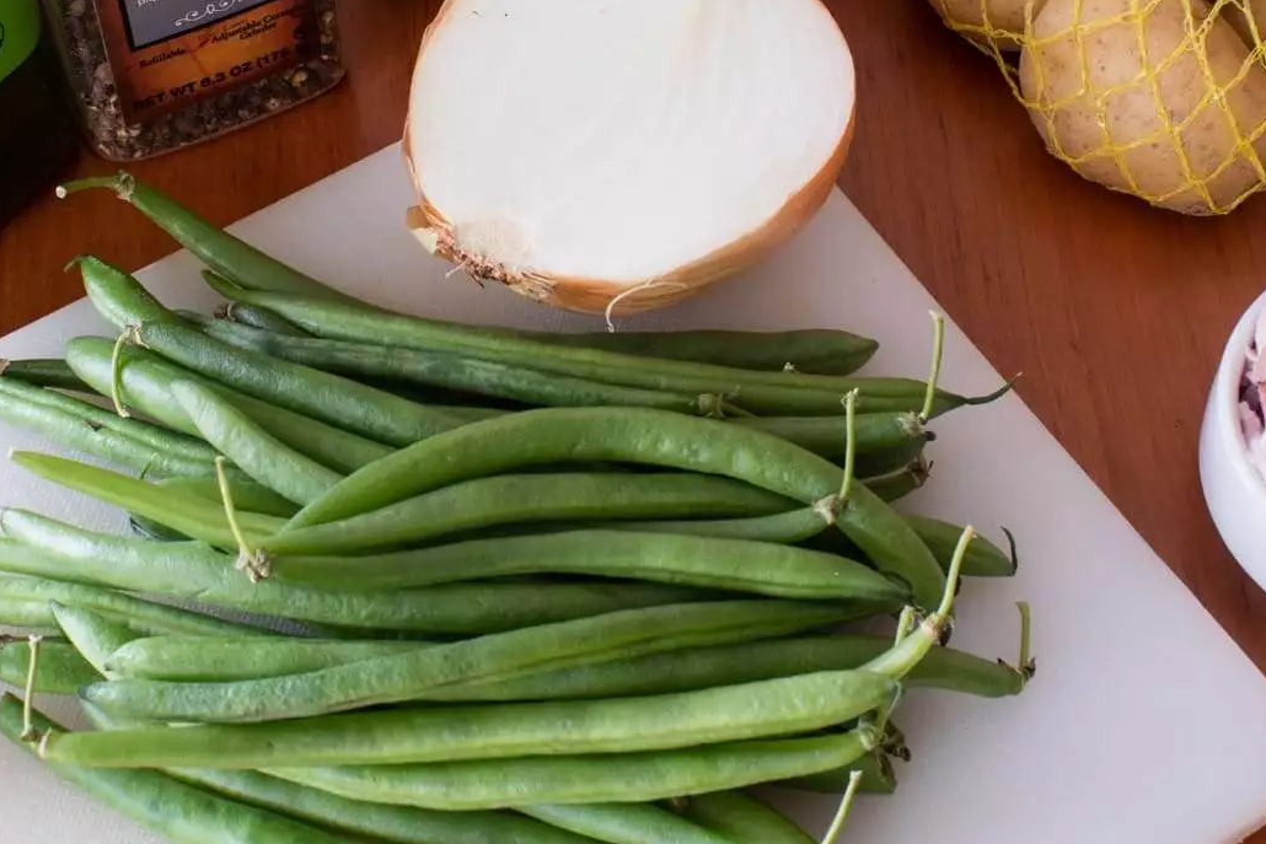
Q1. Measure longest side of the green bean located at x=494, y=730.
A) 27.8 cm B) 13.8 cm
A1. B

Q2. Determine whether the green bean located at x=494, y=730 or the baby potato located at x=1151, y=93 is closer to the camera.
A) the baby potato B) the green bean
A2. B

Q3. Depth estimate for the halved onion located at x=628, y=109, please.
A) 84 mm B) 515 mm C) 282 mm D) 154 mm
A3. B

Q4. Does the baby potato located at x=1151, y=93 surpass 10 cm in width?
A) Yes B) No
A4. B

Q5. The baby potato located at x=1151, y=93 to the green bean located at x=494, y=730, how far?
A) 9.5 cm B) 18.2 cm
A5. B

